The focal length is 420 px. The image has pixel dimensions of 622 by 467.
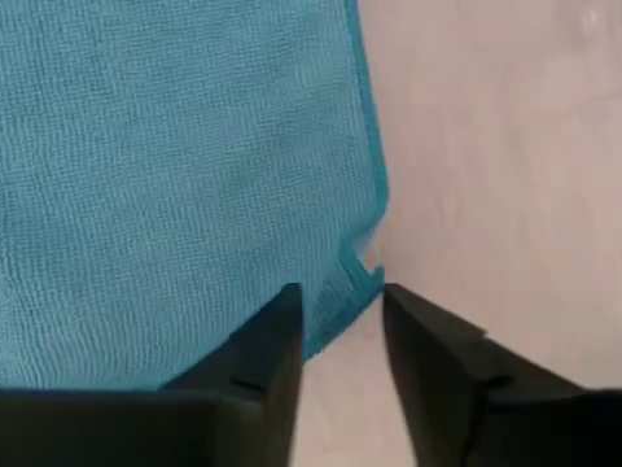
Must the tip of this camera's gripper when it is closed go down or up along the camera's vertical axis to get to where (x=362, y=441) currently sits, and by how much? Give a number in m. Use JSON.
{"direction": "down", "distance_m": 0.054}

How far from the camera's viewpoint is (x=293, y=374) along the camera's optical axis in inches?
3.36

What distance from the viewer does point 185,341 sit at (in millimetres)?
132

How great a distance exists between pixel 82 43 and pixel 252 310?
3.83 inches

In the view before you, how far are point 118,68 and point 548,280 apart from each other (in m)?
0.167

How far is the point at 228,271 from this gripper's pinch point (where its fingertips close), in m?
0.044

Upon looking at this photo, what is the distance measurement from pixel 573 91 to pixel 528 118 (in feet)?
0.073

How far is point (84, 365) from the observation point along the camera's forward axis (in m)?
0.126

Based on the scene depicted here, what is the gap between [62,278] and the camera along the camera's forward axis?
0.406 feet

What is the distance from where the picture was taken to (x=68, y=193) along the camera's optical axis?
12.4cm

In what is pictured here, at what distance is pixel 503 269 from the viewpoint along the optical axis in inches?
6.16

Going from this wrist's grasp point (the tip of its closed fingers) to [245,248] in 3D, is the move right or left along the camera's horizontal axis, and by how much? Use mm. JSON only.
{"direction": "left", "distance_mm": 30}

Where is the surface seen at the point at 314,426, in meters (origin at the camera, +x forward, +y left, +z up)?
(0.147, -0.001, -0.068)

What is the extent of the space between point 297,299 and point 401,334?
0.024 m

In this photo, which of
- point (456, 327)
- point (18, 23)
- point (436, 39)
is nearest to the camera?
point (456, 327)

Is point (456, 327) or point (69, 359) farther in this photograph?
point (69, 359)

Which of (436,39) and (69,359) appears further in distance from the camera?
(436,39)

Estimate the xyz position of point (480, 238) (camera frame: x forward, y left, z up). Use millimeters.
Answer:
(156, -63, -2)

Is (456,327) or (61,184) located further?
(61,184)

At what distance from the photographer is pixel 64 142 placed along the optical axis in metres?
0.124

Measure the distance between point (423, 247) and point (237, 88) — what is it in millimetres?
84

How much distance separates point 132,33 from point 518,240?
15.1cm

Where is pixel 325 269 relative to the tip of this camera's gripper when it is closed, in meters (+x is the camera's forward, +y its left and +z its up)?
(0.031, 0.004, 0.008)

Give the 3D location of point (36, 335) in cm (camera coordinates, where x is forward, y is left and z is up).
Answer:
(12.2, 8.1, -3.0)

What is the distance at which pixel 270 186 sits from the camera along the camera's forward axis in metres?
0.137

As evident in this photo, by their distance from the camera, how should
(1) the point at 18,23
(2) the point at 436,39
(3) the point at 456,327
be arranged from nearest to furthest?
1. (3) the point at 456,327
2. (1) the point at 18,23
3. (2) the point at 436,39

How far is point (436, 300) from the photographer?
152mm
